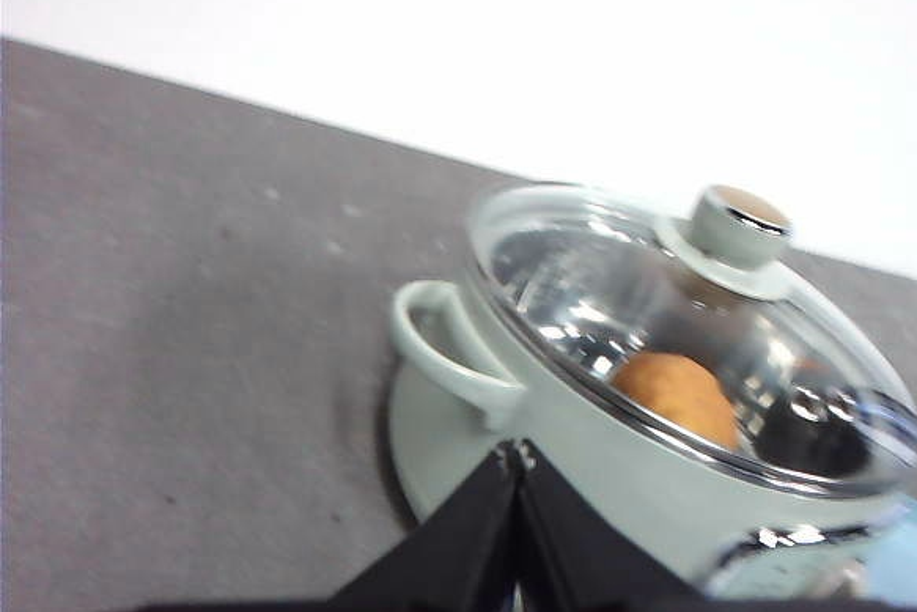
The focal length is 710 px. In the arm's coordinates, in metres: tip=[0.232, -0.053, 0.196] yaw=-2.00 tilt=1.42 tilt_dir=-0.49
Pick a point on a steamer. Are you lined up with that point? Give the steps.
Steamer: at (600, 444)
Where the gripper would land if it went straight down: below the picture
Gap right in the picture ≈ 0.057 m
Gap up in the picture ≈ 0.100 m
Picture right, in the arm's axes = (cos(yaw), sin(yaw)) = (cos(-2.00), sin(-2.00)) = (-0.416, -0.909)
Picture up, in the arm's axes = (-sin(yaw), cos(yaw)) = (0.909, -0.416)
Move = gap right * picture right + gap up * picture up = 0.057 * (-0.416, -0.909) + 0.100 * (0.909, -0.416) = (0.067, -0.093) m
Goal = tip + move = (0.232, -0.053) + (0.067, -0.093) = (0.299, -0.146) m
Distance to move = sqrt(0.067^2 + (-0.093)^2) = 0.115 m
Lined up (within 0.02 m)? 0.115 >= 0.02, so no
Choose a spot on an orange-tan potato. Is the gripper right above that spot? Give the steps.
Orange-tan potato: at (675, 394)
Where the gripper would land if it went straight down: below the picture
Gap right in the picture ≈ 0.111 m
Gap up in the picture ≈ 0.177 m
Picture right, in the arm's axes = (cos(yaw), sin(yaw)) = (cos(-2.00), sin(-2.00)) = (-0.416, -0.909)
Picture up, in the arm's axes = (-sin(yaw), cos(yaw)) = (0.909, -0.416)
Move = gap right * picture right + gap up * picture up = 0.111 * (-0.416, -0.909) + 0.177 * (0.909, -0.416) = (0.115, -0.175) m
Goal = tip + move = (0.232, -0.053) + (0.115, -0.175) = (0.347, -0.228) m
Distance to move = sqrt(0.115^2 + (-0.175)^2) = 0.209 m
Lined up (within 0.02 m)? 0.209 >= 0.02, so no
